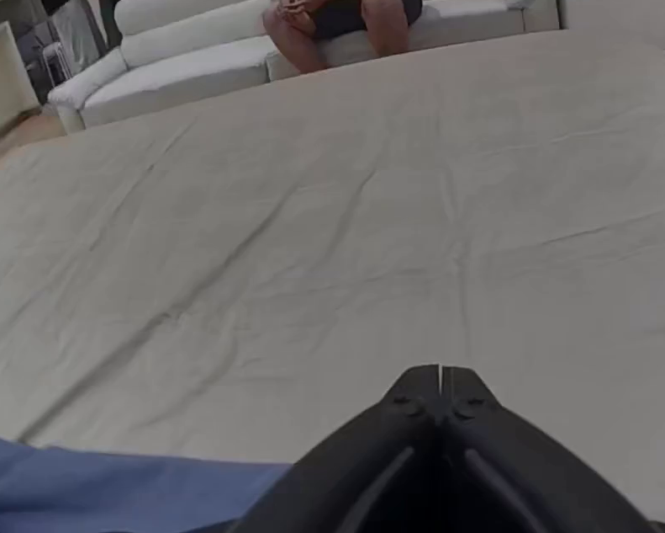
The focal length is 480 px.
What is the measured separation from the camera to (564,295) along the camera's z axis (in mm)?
419

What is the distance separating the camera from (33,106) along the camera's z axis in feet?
13.860

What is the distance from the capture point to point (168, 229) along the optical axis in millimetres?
715

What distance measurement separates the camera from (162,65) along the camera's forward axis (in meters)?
2.488

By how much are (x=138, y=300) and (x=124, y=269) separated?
0.292 ft

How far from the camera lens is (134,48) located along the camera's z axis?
8.661 ft

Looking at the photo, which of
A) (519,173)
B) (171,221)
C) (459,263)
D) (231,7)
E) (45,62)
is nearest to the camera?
(459,263)

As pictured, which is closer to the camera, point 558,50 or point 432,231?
point 432,231

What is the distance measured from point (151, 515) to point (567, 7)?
2.050 metres

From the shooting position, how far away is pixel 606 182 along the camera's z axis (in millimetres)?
511

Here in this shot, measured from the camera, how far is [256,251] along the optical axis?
615mm

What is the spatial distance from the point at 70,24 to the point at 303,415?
3.104 metres

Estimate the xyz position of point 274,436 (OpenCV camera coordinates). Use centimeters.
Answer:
(-5.4, 14.9, 41.0)

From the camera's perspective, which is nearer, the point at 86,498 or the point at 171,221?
the point at 86,498

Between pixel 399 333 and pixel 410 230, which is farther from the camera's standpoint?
pixel 410 230

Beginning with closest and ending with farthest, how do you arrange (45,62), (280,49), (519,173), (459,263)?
1. (459,263)
2. (519,173)
3. (280,49)
4. (45,62)

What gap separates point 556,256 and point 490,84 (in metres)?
0.490

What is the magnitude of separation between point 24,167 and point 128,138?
1.347ft

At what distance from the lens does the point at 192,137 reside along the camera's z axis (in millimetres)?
1000

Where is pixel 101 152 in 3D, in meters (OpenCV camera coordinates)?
(-0.593, -0.255, 1.115)

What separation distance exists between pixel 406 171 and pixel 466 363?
33.5cm

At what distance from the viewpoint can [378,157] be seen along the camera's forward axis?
71.0cm

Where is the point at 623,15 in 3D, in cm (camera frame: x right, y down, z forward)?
(116.3, -99.5, 149.4)
